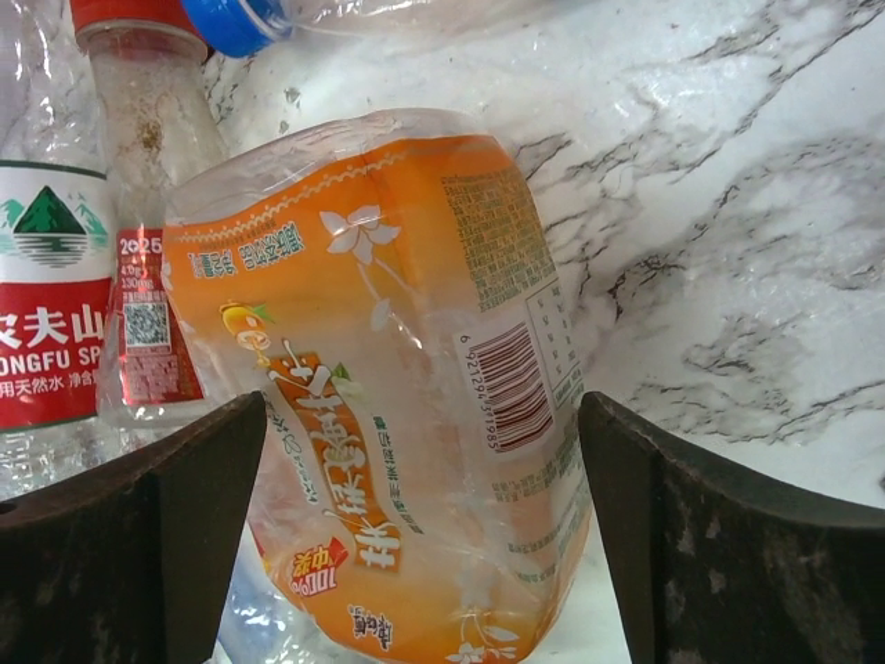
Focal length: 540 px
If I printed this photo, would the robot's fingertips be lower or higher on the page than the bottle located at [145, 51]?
lower
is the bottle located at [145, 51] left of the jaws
yep
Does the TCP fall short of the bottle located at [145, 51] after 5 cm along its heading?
yep
